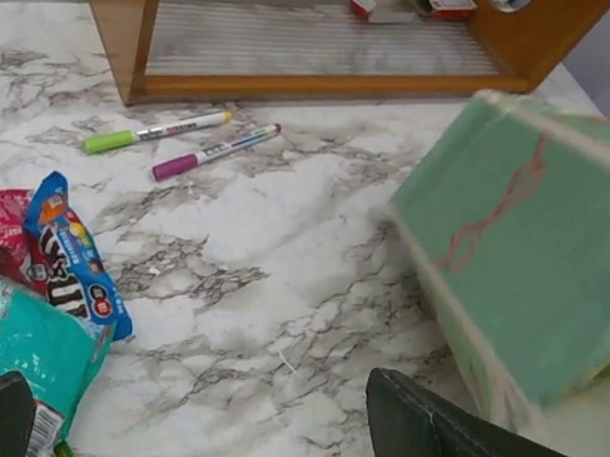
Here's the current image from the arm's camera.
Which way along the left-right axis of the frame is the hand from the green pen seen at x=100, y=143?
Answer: Right.
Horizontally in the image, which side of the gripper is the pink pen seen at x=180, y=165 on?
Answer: Left.
